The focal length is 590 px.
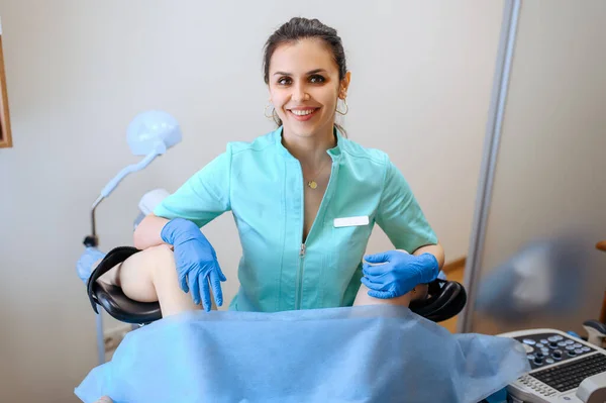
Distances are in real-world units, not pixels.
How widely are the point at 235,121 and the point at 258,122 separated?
0.32ft

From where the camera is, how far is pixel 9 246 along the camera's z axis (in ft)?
5.53

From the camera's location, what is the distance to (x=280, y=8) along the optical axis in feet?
6.89

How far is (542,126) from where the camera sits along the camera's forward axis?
1774mm

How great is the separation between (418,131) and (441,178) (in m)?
0.38

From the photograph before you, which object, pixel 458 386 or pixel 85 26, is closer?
pixel 458 386

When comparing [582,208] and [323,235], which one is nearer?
[323,235]

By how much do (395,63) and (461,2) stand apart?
561 mm

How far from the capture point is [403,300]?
116cm

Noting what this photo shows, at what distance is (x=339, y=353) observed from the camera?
107 centimetres

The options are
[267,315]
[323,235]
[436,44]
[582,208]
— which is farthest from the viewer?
[436,44]

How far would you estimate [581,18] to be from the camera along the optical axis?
1683 millimetres

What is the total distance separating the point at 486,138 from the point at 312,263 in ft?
2.63

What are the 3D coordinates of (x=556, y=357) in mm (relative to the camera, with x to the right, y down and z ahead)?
(642, 395, 1493)

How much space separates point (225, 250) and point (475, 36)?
1783 millimetres

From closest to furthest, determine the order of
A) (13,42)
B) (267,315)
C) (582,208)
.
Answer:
(267,315) < (13,42) < (582,208)

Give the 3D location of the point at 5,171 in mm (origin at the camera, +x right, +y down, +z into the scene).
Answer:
(-818, -83, 1618)

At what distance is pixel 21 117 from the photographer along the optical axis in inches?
63.1

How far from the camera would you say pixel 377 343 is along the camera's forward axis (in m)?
1.07

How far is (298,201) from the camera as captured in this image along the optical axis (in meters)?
1.27

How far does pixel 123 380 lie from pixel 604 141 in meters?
1.53

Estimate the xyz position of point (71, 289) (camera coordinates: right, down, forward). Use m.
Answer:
(-0.73, 0.28, 1.86)
